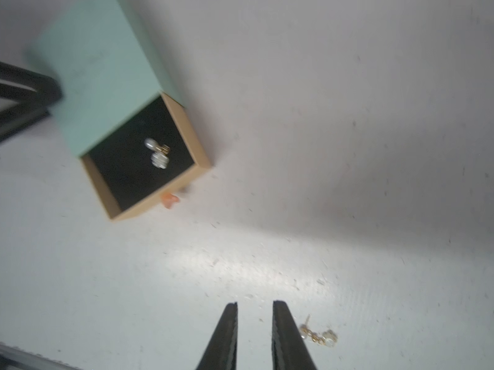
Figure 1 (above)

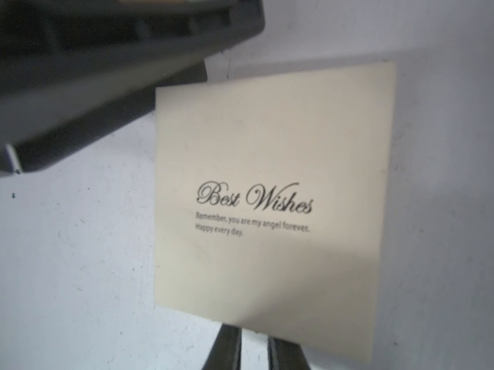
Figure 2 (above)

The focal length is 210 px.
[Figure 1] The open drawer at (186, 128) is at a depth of 16 centimeters.
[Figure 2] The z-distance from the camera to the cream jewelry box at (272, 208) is 7 centimeters.
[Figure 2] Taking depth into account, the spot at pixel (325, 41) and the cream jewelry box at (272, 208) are 7 centimeters apart.
